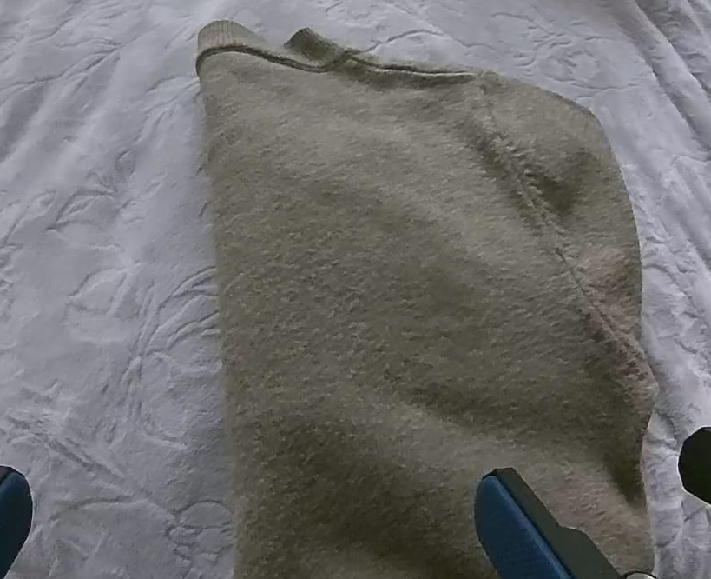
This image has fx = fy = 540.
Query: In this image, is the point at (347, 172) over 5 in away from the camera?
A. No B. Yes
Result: B
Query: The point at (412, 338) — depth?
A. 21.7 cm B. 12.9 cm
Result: A
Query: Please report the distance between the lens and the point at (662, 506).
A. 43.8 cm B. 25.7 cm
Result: B
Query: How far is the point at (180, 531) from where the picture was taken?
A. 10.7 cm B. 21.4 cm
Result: B
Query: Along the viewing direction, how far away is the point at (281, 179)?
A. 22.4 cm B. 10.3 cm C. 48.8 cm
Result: A
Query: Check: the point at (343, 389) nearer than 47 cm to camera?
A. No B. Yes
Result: B
